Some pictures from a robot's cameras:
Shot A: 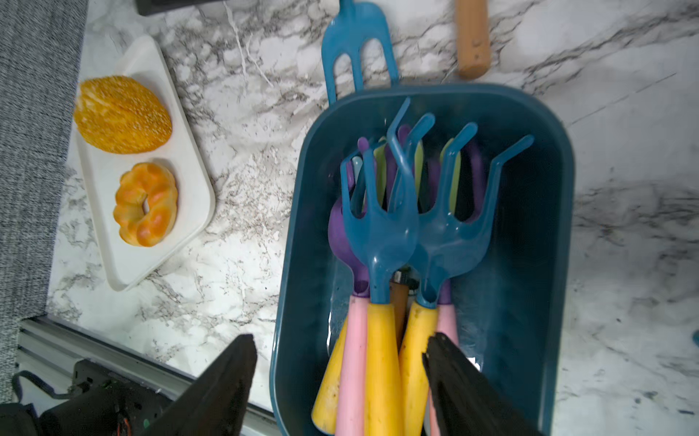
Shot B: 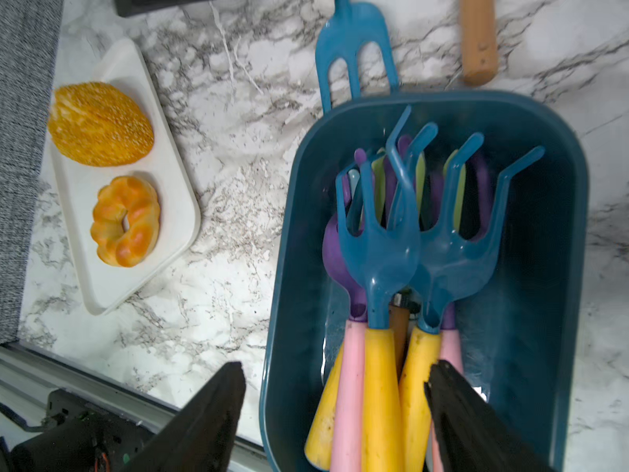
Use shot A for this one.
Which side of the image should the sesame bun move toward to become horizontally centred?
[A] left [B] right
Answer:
[B] right
